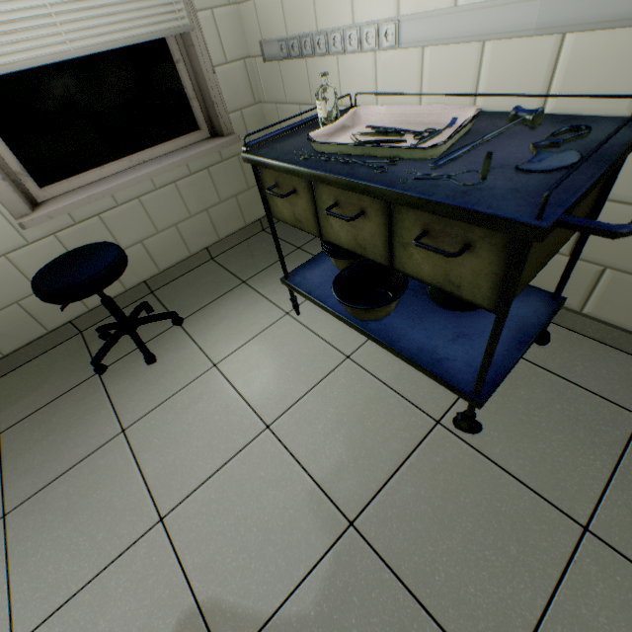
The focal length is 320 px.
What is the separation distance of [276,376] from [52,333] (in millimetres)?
1530

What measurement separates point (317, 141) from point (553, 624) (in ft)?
5.05

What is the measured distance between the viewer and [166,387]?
1631mm

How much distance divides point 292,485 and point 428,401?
2.10 ft

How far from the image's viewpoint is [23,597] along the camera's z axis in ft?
3.53

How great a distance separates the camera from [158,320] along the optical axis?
1.88 meters

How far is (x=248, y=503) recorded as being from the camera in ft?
3.84

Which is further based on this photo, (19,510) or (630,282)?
(19,510)

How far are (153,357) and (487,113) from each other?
1.87 m

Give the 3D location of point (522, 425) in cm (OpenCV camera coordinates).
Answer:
(79, 41, 120)

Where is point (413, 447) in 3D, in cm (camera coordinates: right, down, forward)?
(37, 50, 121)

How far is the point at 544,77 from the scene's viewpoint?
1.06 m

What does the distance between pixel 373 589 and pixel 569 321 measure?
1355 mm

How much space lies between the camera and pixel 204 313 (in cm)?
201

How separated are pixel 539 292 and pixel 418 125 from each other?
2.71 feet

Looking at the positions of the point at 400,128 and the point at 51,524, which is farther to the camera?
the point at 51,524

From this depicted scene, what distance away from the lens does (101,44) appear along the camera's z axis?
1541mm

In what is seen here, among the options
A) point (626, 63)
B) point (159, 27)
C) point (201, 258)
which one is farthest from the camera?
point (201, 258)

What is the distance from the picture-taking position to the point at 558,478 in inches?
41.7

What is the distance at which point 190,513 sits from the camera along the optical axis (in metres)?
1.18

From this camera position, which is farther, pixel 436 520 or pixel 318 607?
pixel 436 520

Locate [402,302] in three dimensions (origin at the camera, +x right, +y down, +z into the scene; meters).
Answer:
(0.38, -0.06, 1.39)

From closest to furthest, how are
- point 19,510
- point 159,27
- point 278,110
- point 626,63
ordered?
point 626,63 → point 19,510 → point 159,27 → point 278,110
